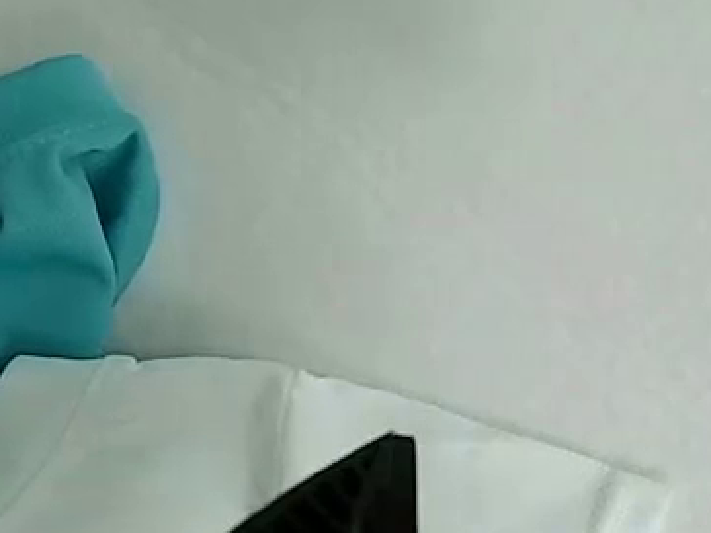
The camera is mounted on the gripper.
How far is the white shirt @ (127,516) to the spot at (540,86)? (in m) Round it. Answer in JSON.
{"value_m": 0.15}
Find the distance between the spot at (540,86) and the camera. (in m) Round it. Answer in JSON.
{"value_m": 0.24}
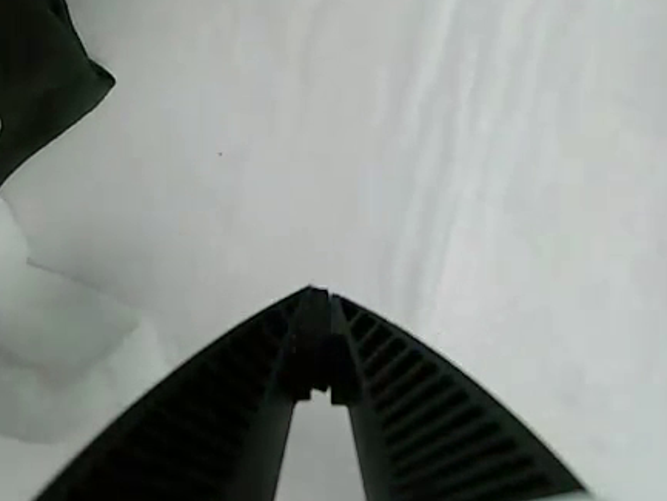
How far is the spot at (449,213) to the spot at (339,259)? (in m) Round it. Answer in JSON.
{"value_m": 0.04}
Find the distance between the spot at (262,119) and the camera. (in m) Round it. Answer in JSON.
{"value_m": 0.20}
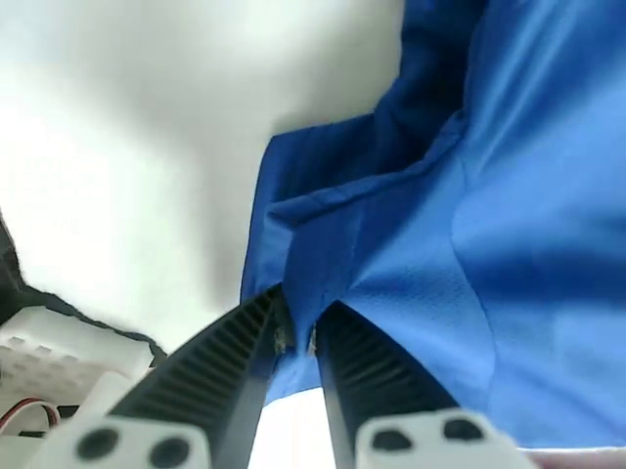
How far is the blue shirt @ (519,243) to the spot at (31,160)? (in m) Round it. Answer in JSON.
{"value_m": 0.17}
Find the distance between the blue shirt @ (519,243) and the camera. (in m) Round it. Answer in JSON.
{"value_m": 0.15}
